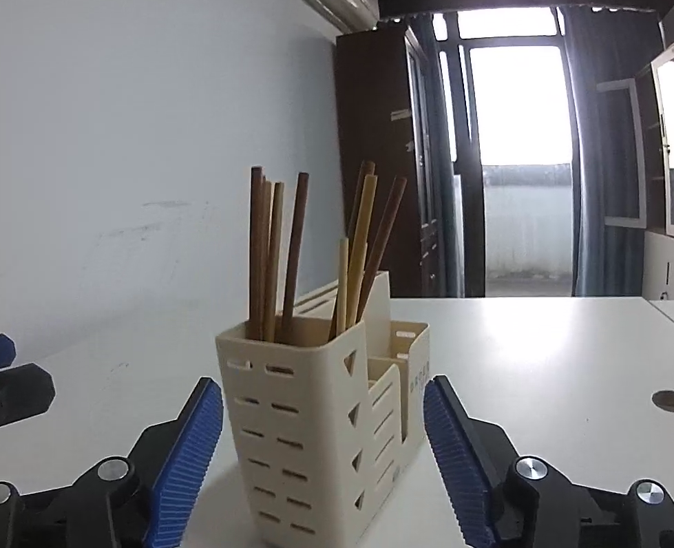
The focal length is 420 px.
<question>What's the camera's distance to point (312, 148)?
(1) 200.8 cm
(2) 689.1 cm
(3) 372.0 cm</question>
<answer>(1) 200.8 cm</answer>
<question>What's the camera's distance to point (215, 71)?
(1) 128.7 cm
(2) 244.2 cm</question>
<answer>(1) 128.7 cm</answer>
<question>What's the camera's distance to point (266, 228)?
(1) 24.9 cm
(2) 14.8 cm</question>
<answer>(1) 24.9 cm</answer>
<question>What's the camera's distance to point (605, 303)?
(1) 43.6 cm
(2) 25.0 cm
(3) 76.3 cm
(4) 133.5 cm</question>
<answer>(3) 76.3 cm</answer>
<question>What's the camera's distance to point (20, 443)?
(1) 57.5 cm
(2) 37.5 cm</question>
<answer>(2) 37.5 cm</answer>
